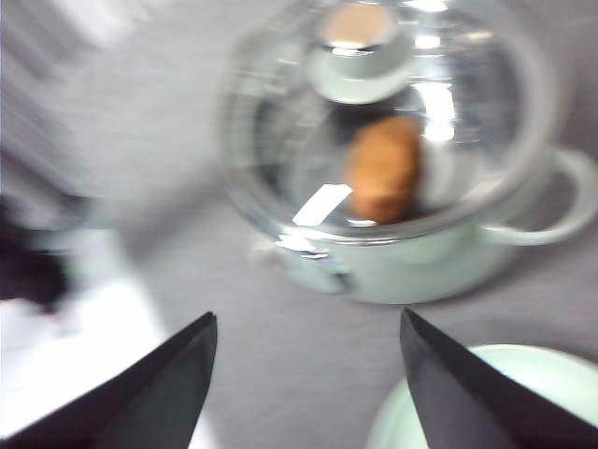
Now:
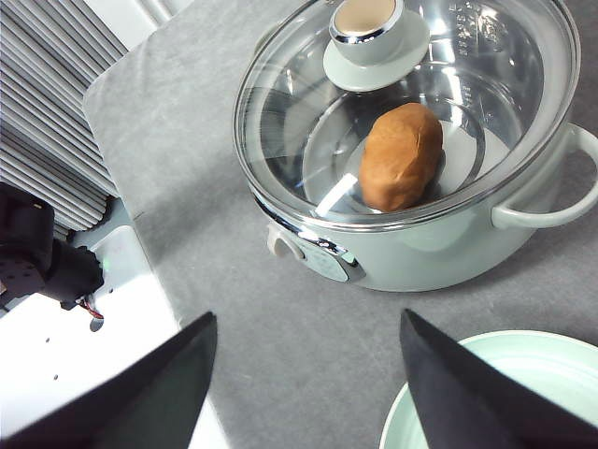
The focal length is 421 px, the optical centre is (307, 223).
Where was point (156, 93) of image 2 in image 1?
[137, 92]
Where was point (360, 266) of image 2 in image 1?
[349, 278]
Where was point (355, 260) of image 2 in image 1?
[345, 272]
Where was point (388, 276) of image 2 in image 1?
[379, 288]
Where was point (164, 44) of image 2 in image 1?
[146, 42]
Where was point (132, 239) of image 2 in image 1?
[104, 244]
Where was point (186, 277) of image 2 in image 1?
[166, 284]
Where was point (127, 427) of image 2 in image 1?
on the gripper
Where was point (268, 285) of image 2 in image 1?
[253, 294]
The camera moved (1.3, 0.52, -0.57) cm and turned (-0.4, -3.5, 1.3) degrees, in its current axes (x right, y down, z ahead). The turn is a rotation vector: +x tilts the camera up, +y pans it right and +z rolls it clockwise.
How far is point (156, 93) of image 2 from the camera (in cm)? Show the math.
Same point in image 1: (137, 92)
Lens distortion: small
Without the rotation = (137, 92) rotated by (0.4, 3.5, -1.3) degrees = (163, 95)
Shift in x = 163 - 156 = 7 px, too small to triangulate
Depth ≈ 64.0 cm
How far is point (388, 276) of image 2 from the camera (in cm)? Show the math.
Same point in image 1: (379, 288)
Lens distortion: small
Without the rotation = (379, 288) rotated by (0.4, 3.5, -1.3) degrees = (407, 284)
Shift in x = 407 - 388 = 19 px
Pixels from centre = 407 - 307 = 100 px
Depth = (focal length * move right - pixels from centre * move ahead) / shift = (421 * 1.3 - 100 * (-0.57)) / 19 = (547.3 - (-57)) / 19 = 604.3 / 19 = 31.8 cm
